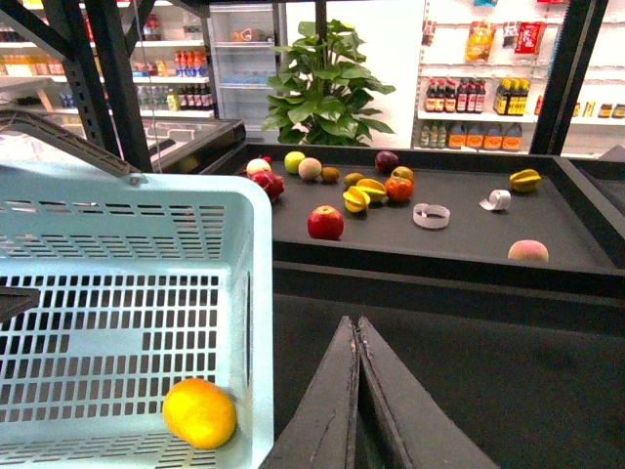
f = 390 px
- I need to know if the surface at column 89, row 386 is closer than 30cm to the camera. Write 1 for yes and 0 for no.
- 0
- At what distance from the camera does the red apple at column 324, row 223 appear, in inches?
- 40.6in
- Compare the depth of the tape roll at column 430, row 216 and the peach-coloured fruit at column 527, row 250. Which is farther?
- The tape roll
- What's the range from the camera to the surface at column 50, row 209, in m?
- 0.386m
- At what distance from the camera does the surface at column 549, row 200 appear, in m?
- 1.225m
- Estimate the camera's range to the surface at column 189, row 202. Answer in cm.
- 39.0cm
